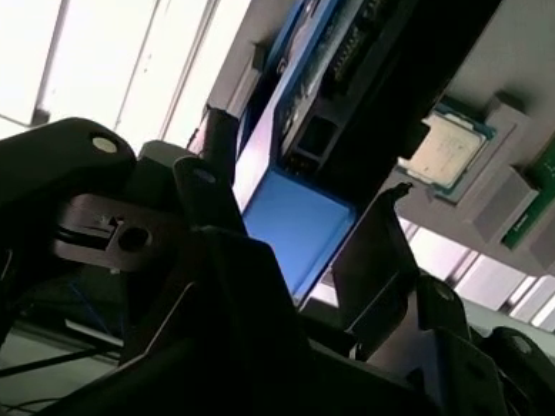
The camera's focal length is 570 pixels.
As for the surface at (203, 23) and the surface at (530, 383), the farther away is the surface at (203, 23).
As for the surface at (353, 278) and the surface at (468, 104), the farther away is the surface at (468, 104).
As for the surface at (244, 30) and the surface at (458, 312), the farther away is the surface at (244, 30).
